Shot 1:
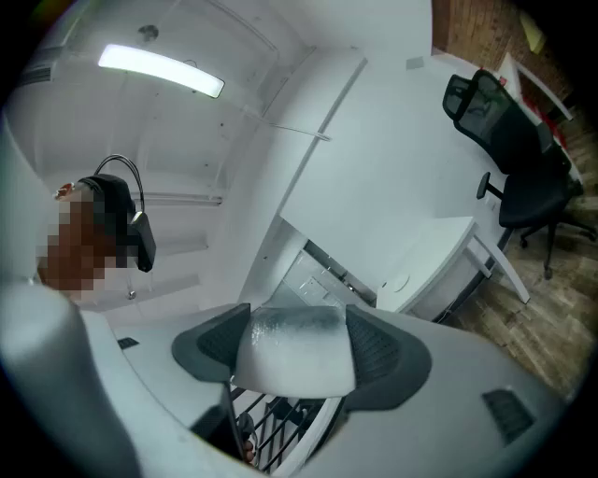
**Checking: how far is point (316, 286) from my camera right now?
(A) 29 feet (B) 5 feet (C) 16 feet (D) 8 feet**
(C)

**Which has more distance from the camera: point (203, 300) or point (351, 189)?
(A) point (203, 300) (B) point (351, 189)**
(A)

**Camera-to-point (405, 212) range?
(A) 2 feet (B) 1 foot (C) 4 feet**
(C)

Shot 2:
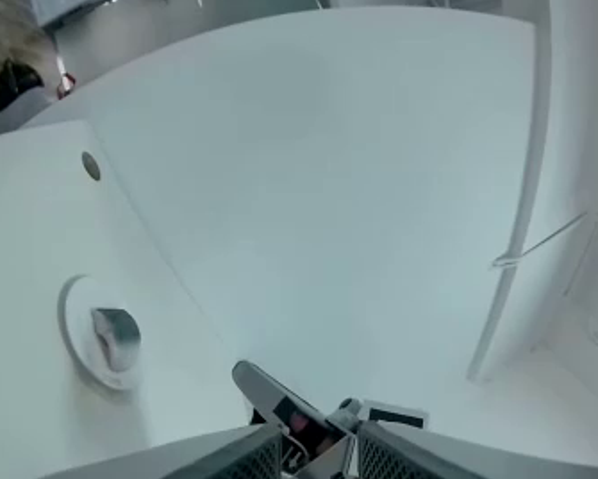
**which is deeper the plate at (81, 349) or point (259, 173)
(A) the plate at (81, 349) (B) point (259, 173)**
(B)

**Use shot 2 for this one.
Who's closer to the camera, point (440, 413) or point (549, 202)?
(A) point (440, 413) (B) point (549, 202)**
(B)

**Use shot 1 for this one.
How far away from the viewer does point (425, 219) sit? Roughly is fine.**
3 feet.

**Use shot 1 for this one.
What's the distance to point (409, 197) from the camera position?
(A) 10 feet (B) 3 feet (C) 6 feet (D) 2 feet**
(B)

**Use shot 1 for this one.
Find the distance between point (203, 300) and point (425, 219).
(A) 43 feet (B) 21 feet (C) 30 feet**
(B)

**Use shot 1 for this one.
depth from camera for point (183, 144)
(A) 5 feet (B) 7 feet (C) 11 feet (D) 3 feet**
(A)

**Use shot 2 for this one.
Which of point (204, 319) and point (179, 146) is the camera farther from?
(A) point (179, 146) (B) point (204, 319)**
(B)

